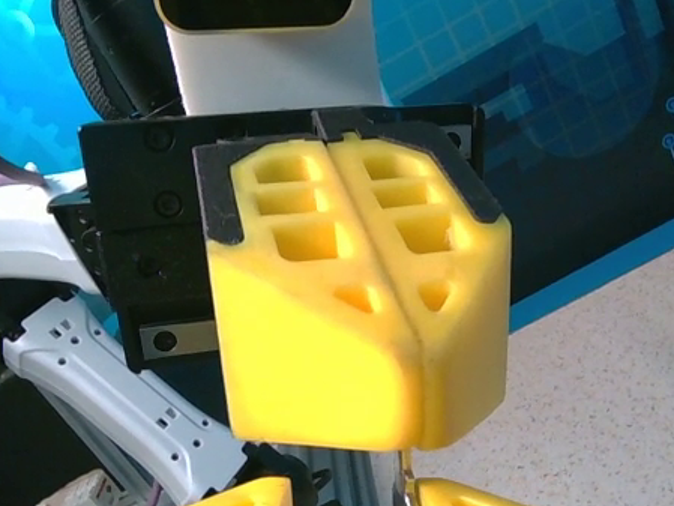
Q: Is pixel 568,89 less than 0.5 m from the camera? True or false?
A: false
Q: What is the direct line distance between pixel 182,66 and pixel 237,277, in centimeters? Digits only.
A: 7.5
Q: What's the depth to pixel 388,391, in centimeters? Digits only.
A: 7.5
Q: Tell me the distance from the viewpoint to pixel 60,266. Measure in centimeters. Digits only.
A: 32.5
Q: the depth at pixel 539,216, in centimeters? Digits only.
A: 74.7
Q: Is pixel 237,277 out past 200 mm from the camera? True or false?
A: false
